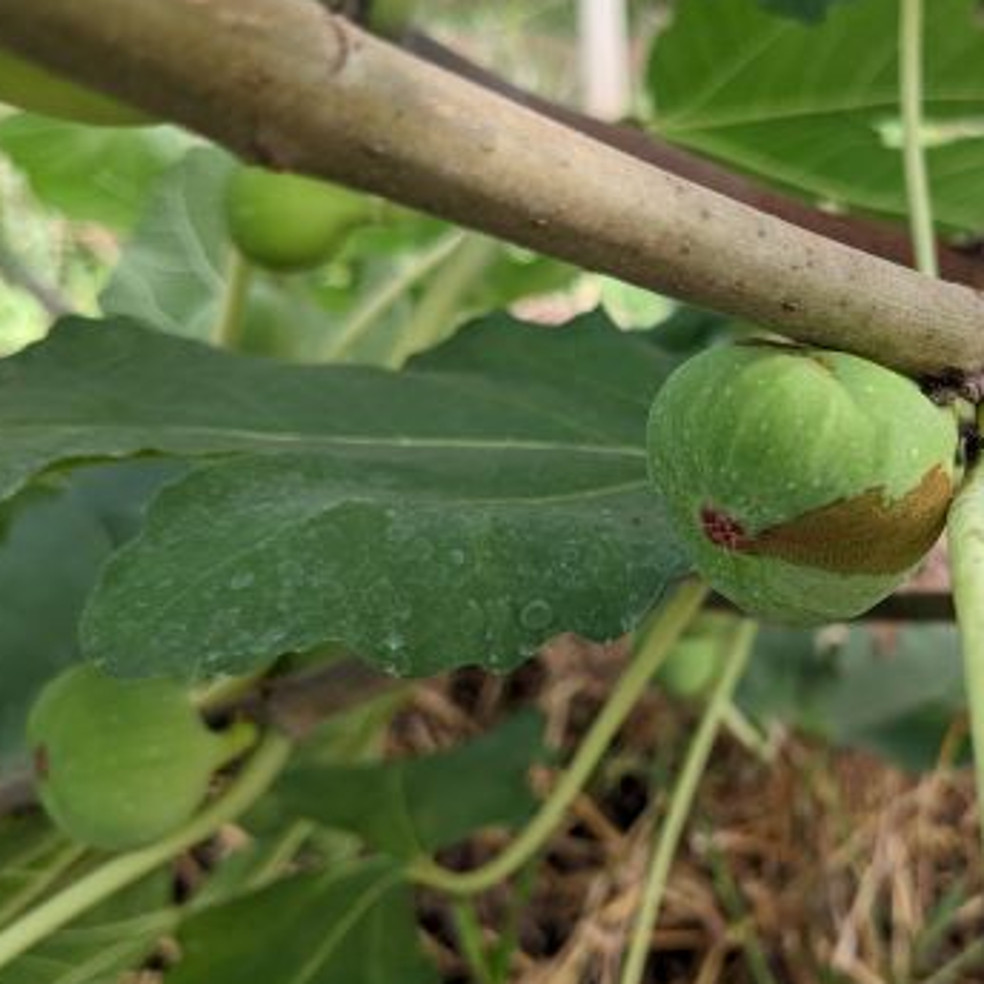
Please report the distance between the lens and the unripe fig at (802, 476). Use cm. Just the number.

30.5

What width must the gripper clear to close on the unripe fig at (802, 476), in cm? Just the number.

4.0

